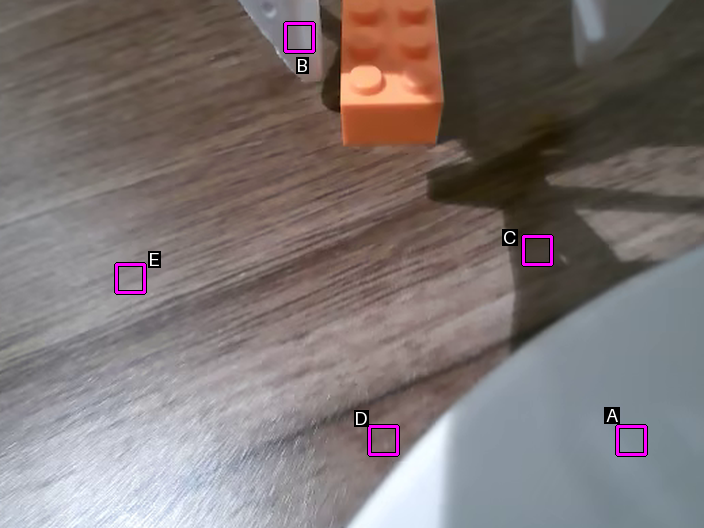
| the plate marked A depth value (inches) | 2.2 |
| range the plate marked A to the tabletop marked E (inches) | 3.2 |
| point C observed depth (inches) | 3.3 |
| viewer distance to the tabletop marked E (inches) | 3.5 |
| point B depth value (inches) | 3.4 |
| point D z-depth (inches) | 3.0 |
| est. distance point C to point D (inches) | 1.7 |
